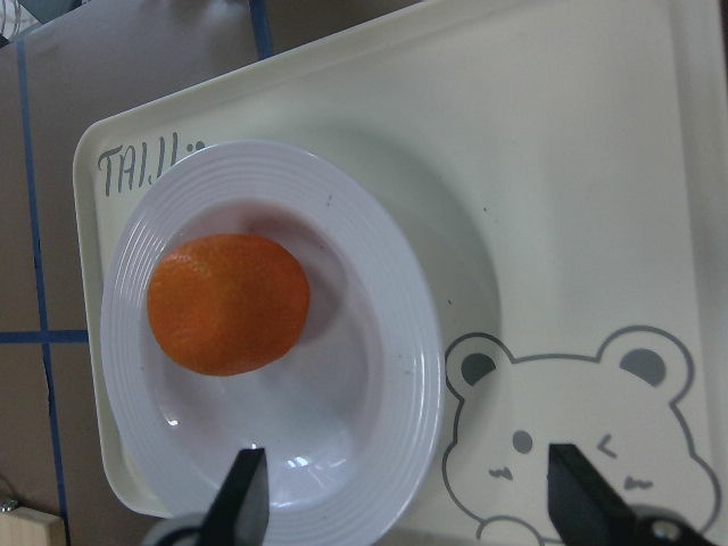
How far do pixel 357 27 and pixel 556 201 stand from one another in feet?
0.43

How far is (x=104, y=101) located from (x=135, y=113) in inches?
1.82

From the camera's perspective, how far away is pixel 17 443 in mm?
449

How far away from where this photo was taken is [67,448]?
41.5cm

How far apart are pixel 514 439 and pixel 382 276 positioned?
97 millimetres

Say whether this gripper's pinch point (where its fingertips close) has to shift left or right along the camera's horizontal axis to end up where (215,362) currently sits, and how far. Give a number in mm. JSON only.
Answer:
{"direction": "left", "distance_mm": 82}

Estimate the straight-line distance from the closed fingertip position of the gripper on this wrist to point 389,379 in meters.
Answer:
0.08

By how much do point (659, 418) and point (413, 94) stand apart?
18.0 centimetres

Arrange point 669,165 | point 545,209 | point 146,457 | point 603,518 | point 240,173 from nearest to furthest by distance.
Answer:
point 603,518
point 669,165
point 545,209
point 240,173
point 146,457

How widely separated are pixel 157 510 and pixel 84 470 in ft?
0.30

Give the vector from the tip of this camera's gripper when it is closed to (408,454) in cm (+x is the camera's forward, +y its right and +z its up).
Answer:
(8.2, 0.8, -2.5)

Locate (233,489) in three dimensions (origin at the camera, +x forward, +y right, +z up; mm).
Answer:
(124, -31, -51)

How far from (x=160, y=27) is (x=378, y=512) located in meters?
0.32

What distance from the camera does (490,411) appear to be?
24.8 centimetres

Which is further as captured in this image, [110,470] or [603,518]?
[110,470]

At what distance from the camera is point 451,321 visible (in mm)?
256

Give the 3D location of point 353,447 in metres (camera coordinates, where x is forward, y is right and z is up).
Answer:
(0.282, -0.007, -0.093)

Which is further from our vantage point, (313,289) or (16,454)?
(16,454)

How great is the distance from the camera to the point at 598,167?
22.0cm

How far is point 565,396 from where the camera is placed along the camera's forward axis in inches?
9.12

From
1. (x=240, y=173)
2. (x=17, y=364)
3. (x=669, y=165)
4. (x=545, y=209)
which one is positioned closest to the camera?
(x=669, y=165)

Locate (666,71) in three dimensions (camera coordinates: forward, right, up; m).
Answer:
(0.207, 0.118, 0.079)

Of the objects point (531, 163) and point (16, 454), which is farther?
point (16, 454)

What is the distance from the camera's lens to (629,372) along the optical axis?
0.22m

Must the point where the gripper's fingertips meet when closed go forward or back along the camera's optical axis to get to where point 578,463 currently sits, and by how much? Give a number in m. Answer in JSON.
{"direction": "back", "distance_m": 0.026}

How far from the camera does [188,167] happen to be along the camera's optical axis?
28.4 cm

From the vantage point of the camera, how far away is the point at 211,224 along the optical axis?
0.950 feet
